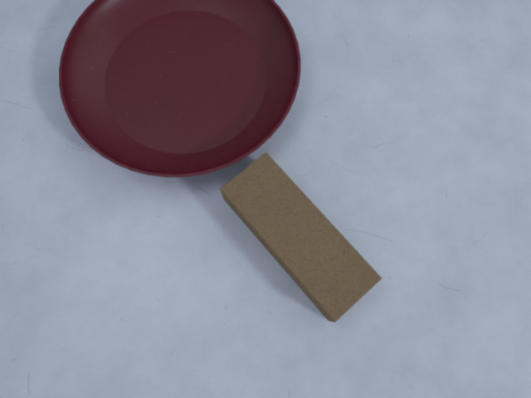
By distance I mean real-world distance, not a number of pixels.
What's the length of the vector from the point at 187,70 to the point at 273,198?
0.169 metres

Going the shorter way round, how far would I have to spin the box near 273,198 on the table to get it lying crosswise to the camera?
49 deg

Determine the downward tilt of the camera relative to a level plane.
75 deg

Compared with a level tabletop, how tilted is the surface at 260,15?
38 deg

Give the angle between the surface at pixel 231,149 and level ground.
33 deg

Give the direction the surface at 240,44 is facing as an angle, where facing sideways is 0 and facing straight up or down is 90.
90 deg

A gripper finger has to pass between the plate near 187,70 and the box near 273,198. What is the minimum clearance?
0.008 metres

